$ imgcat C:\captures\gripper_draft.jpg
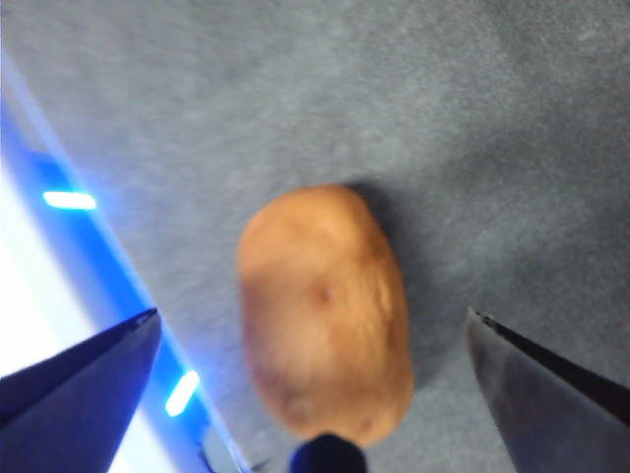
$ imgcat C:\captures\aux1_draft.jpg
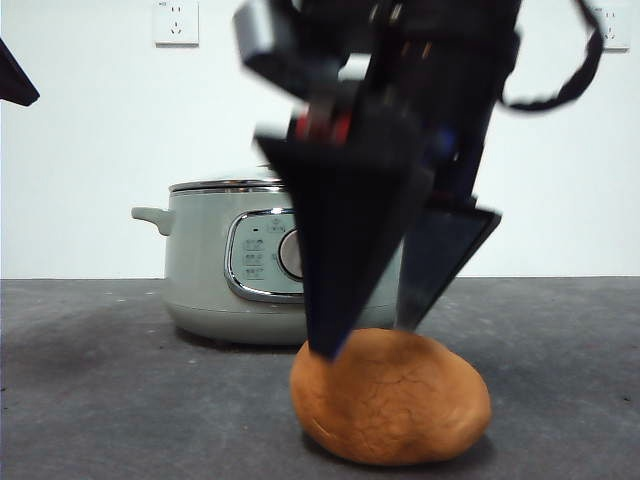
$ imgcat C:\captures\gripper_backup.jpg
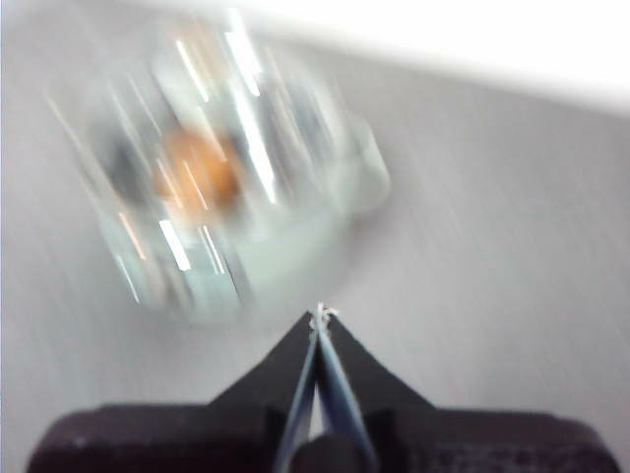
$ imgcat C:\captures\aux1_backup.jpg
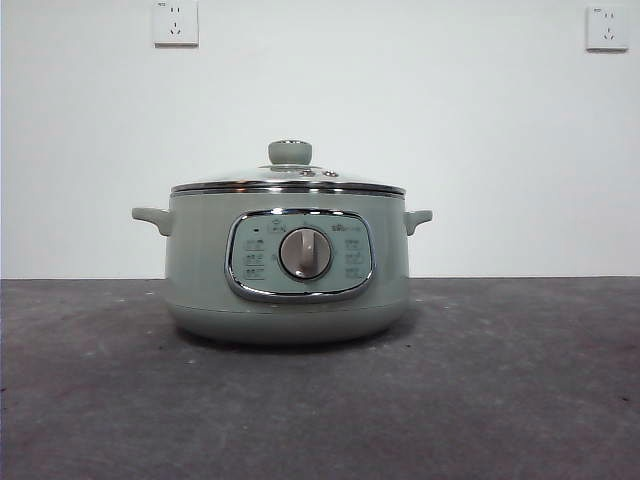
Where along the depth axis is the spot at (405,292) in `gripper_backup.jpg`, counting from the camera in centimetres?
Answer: 45.8 cm
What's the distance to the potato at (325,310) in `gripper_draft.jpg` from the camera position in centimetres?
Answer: 14.0 cm
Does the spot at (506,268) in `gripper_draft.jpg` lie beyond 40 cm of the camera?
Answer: no
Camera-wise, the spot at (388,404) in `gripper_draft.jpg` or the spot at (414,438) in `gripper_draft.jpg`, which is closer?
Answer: the spot at (388,404) in `gripper_draft.jpg`
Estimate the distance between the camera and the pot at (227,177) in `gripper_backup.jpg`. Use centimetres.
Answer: 46.4 cm
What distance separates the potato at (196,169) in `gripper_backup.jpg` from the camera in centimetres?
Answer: 45.5 cm
